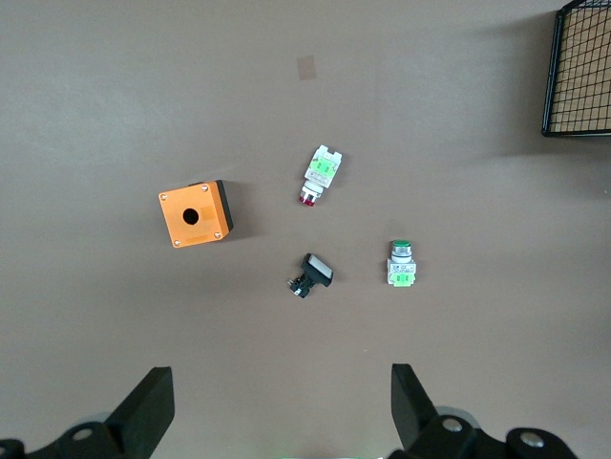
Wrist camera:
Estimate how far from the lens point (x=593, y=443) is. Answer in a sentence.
Looking through the camera, point (x=593, y=443) is about 24 inches away.

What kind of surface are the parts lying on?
A plain grey flat surface

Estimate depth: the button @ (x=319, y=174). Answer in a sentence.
Relative to the camera, the button @ (x=319, y=174) sits at a depth of 20 inches.

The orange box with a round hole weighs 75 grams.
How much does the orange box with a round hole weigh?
The orange box weighs 75 grams.

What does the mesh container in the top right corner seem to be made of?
It seems to be made of black metal wire.

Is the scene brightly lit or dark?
Bright

